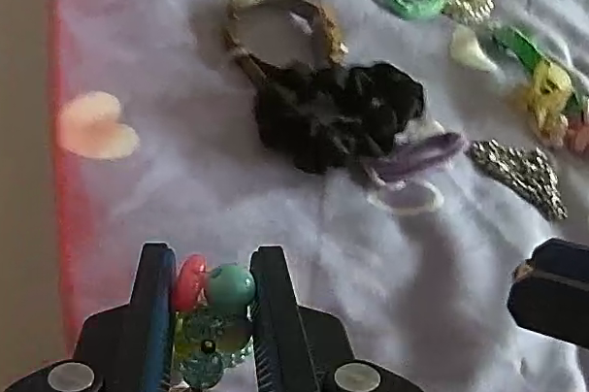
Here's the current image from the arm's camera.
The black scrunchie is approximately 76 millimeters in width.
The range from the camera to the black scrunchie is 265 millimeters.
